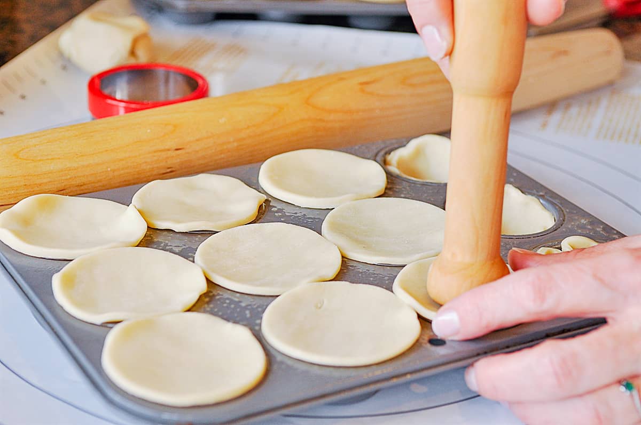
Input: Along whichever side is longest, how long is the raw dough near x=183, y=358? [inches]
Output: 2.3 inches
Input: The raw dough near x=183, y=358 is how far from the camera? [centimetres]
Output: 38.8 centimetres
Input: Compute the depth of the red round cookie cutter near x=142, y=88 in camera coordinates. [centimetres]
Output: 64.8 centimetres
